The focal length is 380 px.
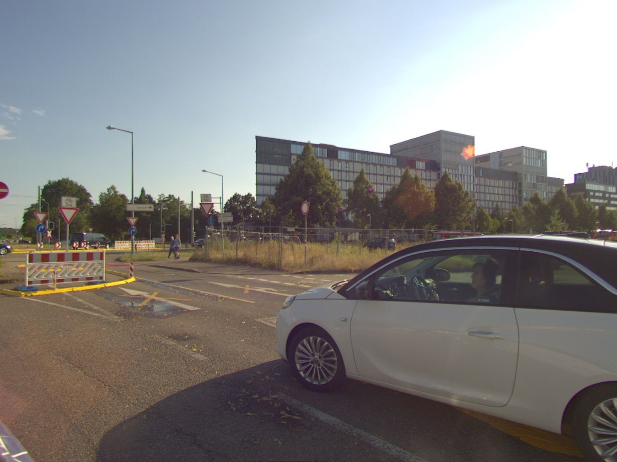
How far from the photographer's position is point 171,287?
40.6 feet

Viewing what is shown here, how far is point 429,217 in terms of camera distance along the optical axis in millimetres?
63404

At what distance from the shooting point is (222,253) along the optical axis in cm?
2341

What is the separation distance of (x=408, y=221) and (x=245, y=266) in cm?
4878

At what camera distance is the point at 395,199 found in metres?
63.9

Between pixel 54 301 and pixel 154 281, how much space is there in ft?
16.1

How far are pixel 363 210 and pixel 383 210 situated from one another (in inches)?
213

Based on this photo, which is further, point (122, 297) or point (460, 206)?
point (460, 206)

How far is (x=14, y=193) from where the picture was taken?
12770 millimetres

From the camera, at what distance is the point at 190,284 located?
1302 centimetres

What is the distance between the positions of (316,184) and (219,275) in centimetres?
3674

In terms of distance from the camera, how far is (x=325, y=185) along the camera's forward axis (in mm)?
51774

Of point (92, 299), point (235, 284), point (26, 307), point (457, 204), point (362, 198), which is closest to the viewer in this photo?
point (26, 307)

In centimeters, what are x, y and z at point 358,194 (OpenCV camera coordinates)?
(752, -543, 5877)

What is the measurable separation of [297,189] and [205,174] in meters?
12.2

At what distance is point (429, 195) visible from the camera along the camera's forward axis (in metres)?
64.0

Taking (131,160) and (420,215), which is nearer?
(131,160)

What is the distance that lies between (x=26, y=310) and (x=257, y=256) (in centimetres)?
1220

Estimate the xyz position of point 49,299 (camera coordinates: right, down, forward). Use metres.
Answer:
(-6.55, 1.69, 9.49)

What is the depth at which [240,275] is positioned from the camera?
1646 centimetres

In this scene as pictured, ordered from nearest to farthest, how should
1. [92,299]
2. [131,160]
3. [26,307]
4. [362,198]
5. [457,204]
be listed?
1. [26,307]
2. [92,299]
3. [131,160]
4. [362,198]
5. [457,204]

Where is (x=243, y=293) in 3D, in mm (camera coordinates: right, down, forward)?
(-1822, 1719, 10713)

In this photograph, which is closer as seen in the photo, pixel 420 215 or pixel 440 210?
pixel 420 215
